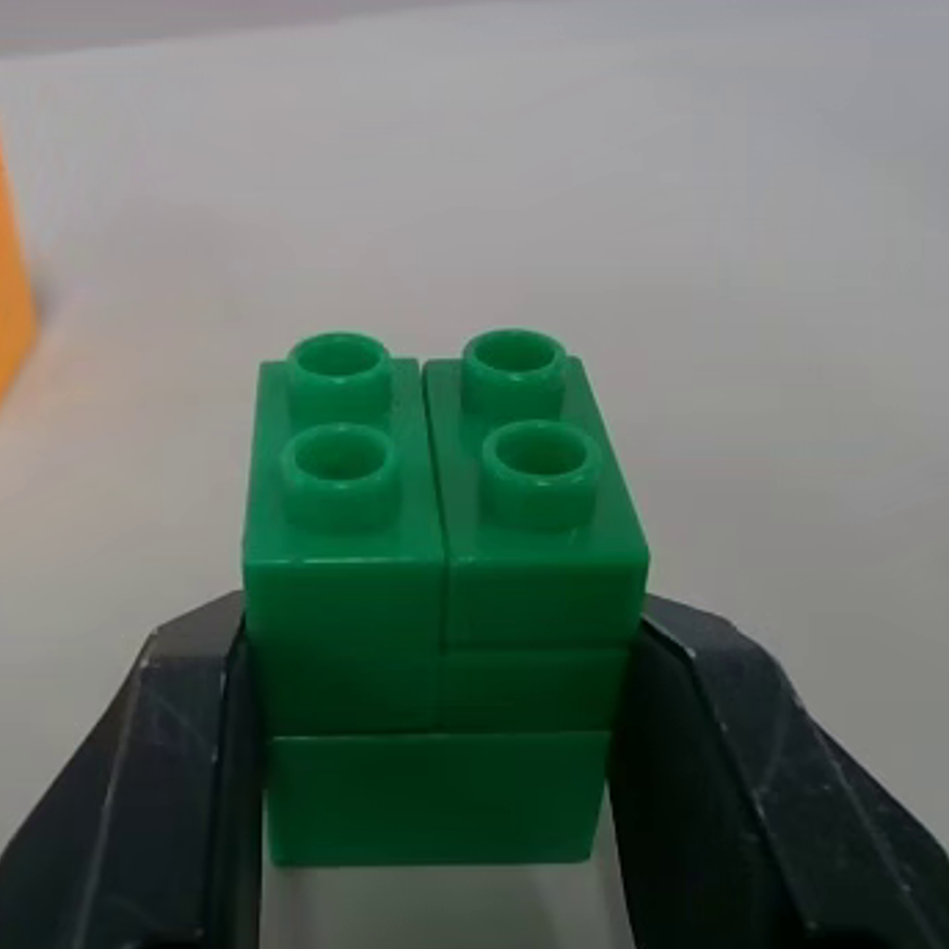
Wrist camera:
What is the longest measurement of the green cube @ 343,542? Answer: approximately 0.036 m
Looking at the green cube @ 343,542, how wide is it? Answer: approximately 0.015 m
Give me the depth of the green cube @ 343,542. Answer: approximately 0.083 m
